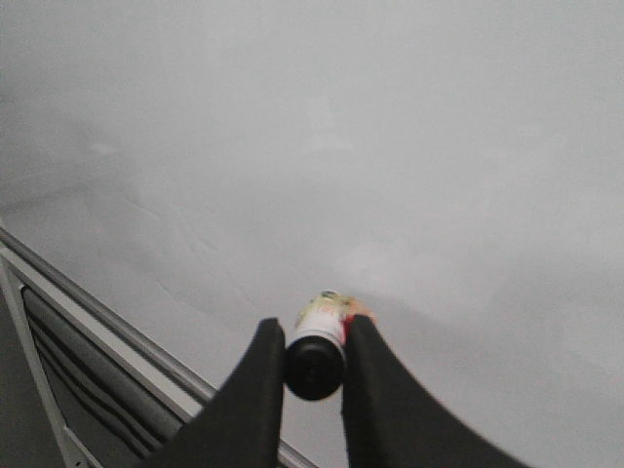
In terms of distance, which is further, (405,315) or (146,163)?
(146,163)

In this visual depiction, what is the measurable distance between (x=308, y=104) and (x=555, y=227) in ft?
0.392

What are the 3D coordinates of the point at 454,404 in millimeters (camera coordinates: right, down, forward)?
(67, 87, 233)

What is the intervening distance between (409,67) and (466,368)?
0.136m

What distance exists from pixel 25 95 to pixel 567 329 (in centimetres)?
47.1

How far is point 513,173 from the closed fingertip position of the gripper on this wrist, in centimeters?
10.6

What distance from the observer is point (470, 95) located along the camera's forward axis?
0.580 feet

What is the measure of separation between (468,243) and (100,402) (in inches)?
22.95

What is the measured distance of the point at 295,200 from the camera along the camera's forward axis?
0.255 m

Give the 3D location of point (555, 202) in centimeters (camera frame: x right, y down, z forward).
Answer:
(8.5, -0.8, 17.1)

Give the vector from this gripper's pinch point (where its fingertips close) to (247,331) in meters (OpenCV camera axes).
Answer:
(-0.049, 0.043, 0.215)

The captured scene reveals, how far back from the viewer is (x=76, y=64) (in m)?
0.358

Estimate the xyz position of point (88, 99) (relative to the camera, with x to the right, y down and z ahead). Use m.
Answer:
(-0.173, -0.094, 0.366)

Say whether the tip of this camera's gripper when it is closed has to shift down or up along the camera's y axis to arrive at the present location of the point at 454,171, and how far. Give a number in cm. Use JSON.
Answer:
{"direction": "up", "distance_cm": 5.3}

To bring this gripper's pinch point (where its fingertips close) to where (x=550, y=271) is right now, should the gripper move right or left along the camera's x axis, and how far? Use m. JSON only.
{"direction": "right", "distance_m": 0.087}

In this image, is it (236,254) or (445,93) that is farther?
(236,254)

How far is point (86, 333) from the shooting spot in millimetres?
568

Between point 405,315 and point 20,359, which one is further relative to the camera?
point 20,359

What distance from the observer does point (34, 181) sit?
50.6 cm

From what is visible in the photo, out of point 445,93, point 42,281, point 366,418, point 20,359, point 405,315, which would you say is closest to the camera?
point 366,418

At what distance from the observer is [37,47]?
0.392 m

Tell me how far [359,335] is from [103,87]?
1.036 ft

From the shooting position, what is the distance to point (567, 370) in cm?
18.9

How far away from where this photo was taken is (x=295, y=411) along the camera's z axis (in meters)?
0.329

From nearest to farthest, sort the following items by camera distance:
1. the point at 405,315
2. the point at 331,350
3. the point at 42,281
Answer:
the point at 331,350 → the point at 405,315 → the point at 42,281

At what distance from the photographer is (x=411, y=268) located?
221 mm

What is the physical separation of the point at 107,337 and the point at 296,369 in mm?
497
